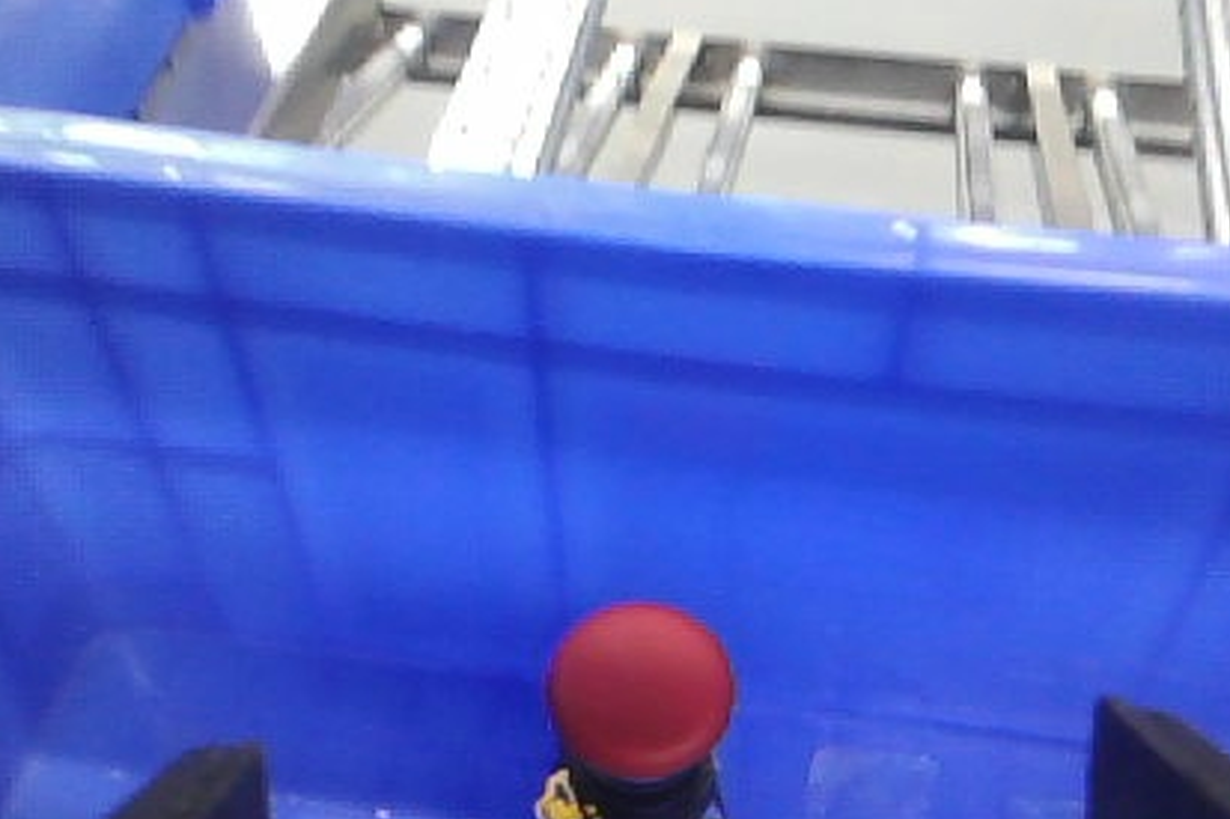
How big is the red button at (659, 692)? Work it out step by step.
Actual size ≈ 3.7 cm
Edges: (549, 692), (734, 692)
Size in pixels = 734 - 549 = 185 px
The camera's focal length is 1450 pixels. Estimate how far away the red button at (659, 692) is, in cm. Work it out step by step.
Distance from the camera = focal length · actual size / size in pixels = 1450 · 3.7 / 185 = 29.0 cm
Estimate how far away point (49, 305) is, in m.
0.295
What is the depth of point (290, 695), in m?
0.372
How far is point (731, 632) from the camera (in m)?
0.345
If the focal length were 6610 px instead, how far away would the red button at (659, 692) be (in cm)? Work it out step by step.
Distance from the camera = focal length · actual size / size in pixels = 6610 · 3.7 / 185 = 132.2 cm
